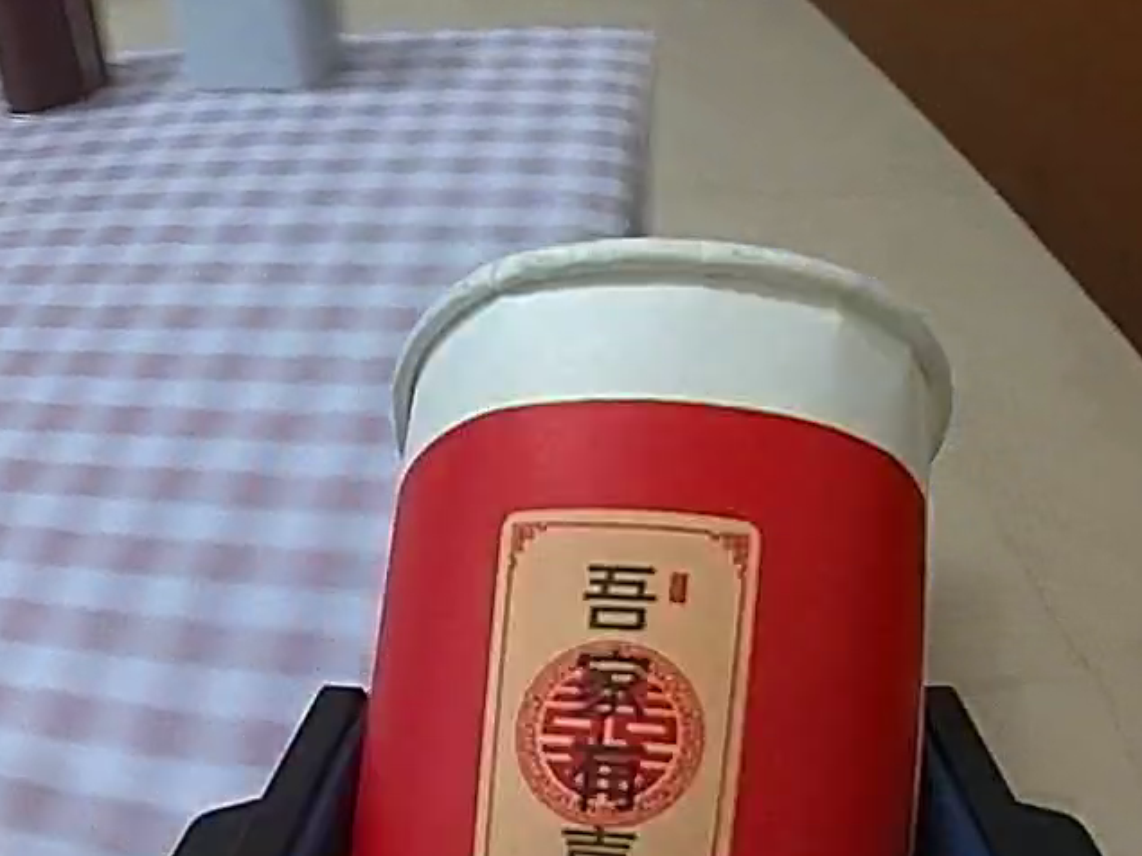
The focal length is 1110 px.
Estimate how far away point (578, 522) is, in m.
0.092
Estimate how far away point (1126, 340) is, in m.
1.150
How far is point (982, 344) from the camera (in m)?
1.141
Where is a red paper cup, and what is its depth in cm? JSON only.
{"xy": [653, 624], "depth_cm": 8.9}
